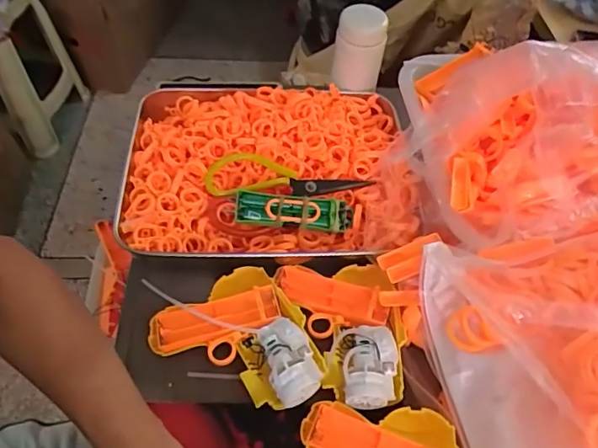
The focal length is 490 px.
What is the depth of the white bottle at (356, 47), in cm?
60.0
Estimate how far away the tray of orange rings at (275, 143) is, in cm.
53.8
